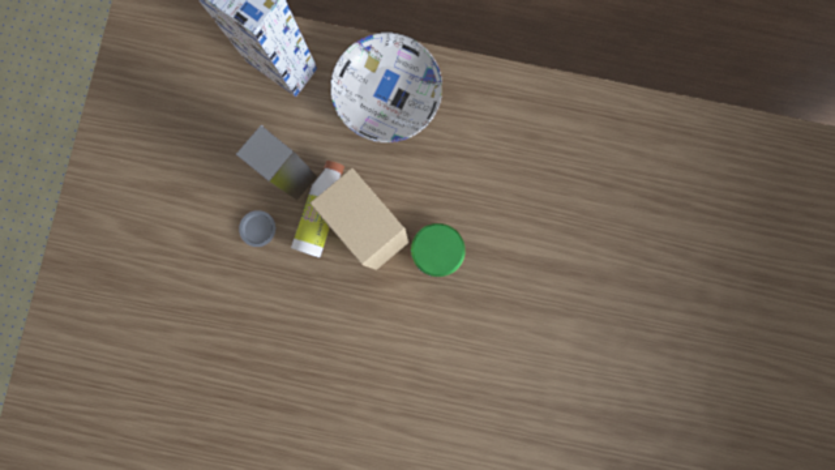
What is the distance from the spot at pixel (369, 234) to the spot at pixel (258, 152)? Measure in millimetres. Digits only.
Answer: 200
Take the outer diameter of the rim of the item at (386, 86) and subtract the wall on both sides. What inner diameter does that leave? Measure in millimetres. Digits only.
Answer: 174
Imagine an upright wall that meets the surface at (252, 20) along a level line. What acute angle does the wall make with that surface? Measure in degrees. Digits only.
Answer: 89
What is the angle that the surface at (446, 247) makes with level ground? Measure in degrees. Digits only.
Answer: 0
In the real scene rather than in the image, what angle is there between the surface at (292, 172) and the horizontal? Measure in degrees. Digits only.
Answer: 90
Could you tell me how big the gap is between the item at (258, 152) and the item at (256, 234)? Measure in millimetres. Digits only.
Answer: 46
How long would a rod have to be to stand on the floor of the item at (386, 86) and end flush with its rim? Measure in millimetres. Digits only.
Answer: 41
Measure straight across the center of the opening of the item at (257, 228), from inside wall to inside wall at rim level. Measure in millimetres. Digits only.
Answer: 49
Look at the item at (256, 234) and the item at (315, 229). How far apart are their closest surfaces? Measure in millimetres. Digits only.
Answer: 38
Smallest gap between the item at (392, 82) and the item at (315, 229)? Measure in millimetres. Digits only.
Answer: 55
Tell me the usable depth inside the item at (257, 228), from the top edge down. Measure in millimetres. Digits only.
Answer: 7
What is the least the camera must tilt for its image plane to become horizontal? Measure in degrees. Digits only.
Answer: 5
